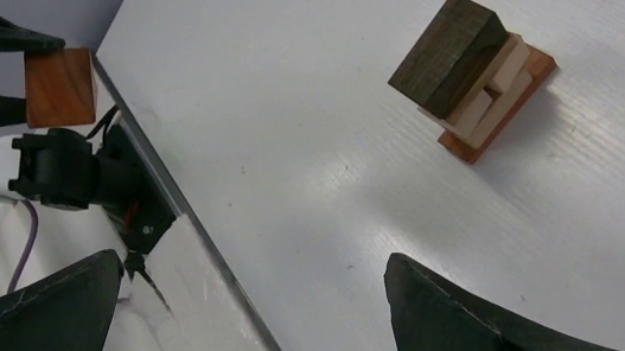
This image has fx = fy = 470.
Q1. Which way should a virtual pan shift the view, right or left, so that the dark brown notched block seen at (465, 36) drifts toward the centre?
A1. right

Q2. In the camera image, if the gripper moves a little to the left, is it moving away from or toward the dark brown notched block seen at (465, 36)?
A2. away from

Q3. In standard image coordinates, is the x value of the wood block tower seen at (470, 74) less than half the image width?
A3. no

